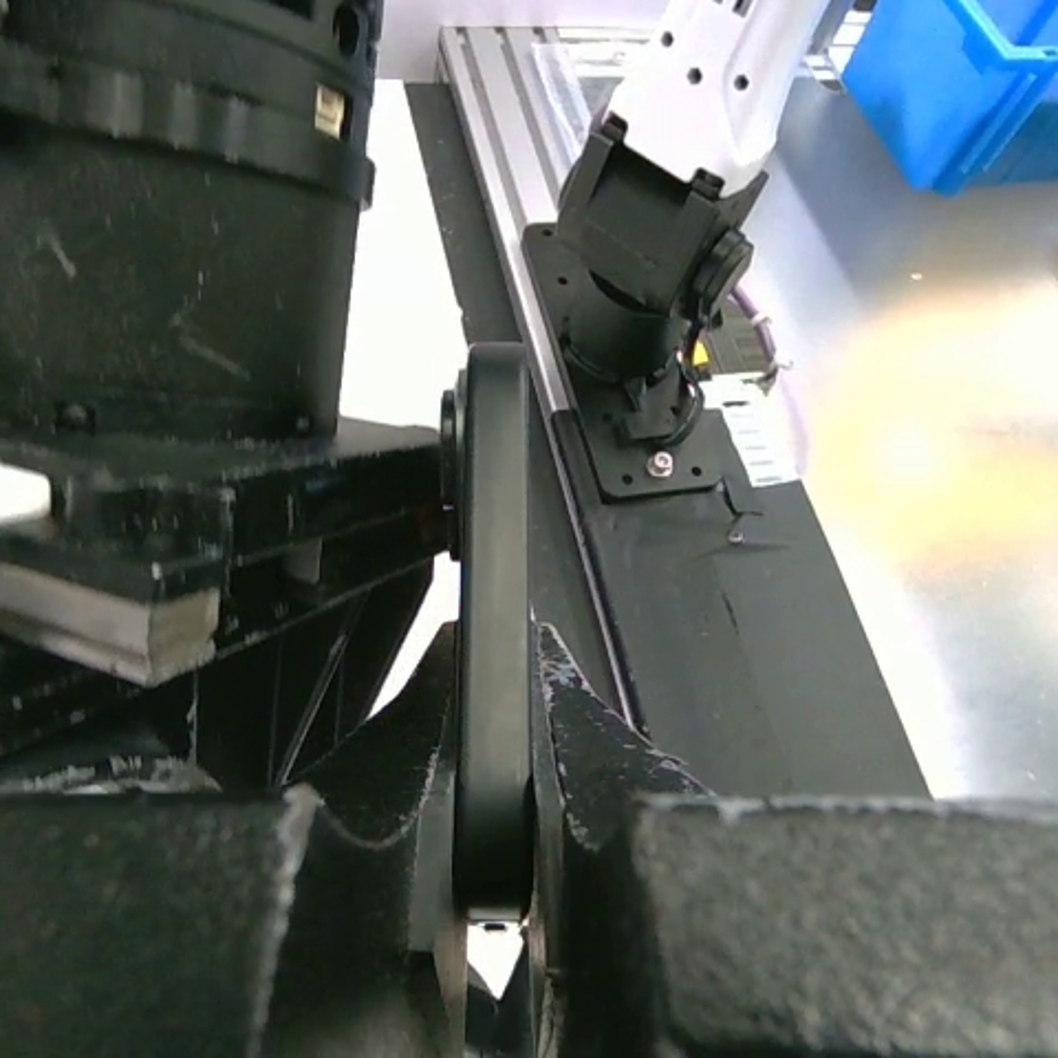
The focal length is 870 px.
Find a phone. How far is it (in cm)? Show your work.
Location: (488, 574)
Endpoints: (492, 926), (501, 342)
Apparent span = sqrt((501 - 492)^2 + (926 - 342)^2) = 584 px
Actual span: about 7.5 cm
Depth = focal length * actual span / apparent span = 870 * 7.5 / 584 = 11.2 cm
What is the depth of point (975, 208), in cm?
62.8
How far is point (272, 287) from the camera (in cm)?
10.4
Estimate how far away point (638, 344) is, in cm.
45.1
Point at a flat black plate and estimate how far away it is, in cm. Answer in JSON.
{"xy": [274, 497], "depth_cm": 9.3}
